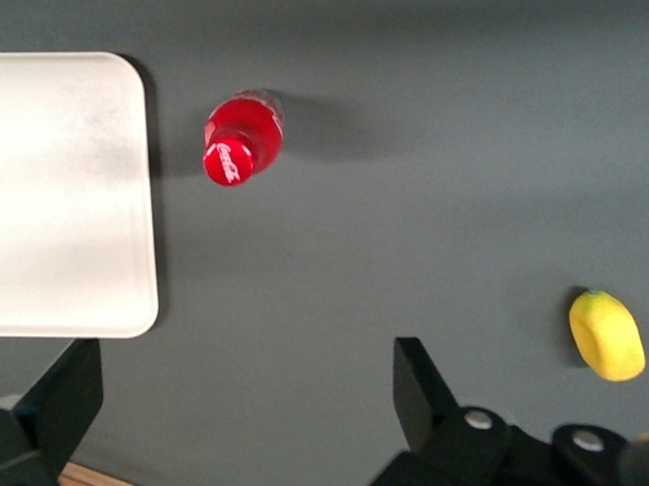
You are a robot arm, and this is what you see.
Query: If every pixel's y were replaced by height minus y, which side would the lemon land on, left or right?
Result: Right.
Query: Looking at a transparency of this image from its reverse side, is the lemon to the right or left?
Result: Left.
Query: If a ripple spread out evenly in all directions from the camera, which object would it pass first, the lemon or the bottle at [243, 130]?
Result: The bottle.
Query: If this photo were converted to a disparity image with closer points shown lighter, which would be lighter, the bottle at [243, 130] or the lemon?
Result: The bottle.
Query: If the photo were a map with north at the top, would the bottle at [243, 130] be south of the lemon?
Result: No.
